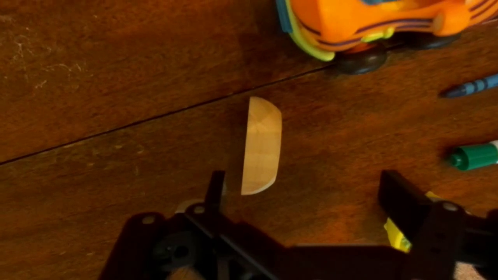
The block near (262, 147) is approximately 0.023 metres in width.
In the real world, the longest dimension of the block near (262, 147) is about 0.063 metres.
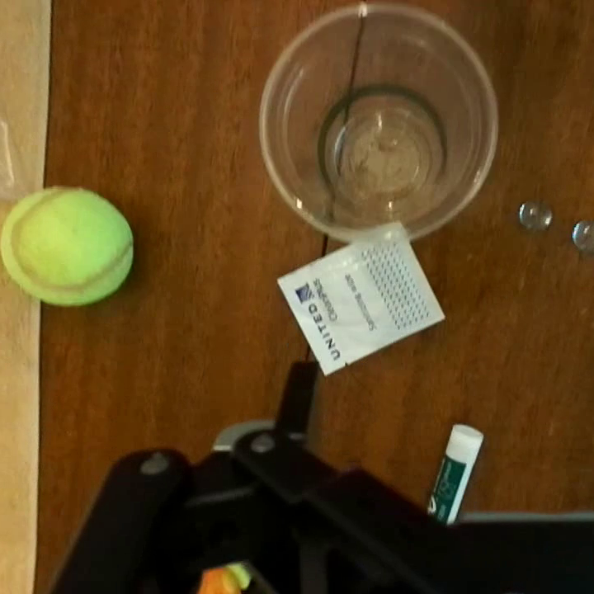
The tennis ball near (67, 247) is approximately 0.070 metres in width.
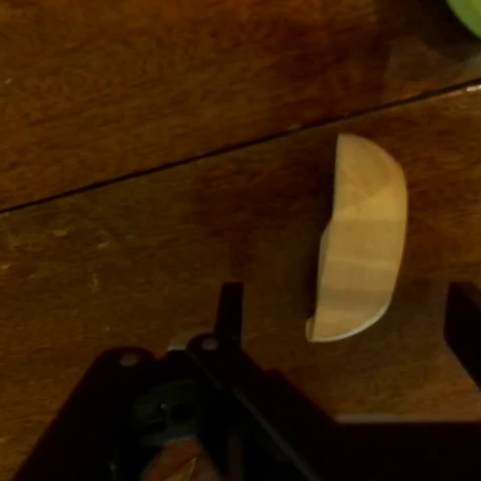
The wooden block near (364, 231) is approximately 0.025 metres in width.
